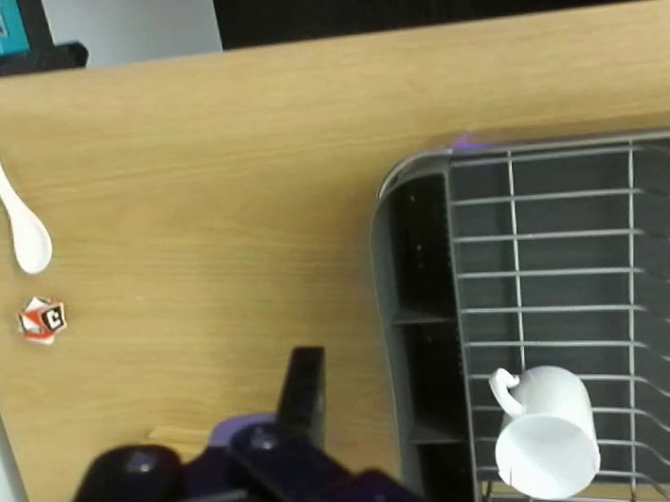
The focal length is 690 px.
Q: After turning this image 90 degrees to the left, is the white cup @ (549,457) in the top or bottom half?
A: Top
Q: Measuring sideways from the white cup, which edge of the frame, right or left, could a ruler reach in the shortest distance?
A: Right
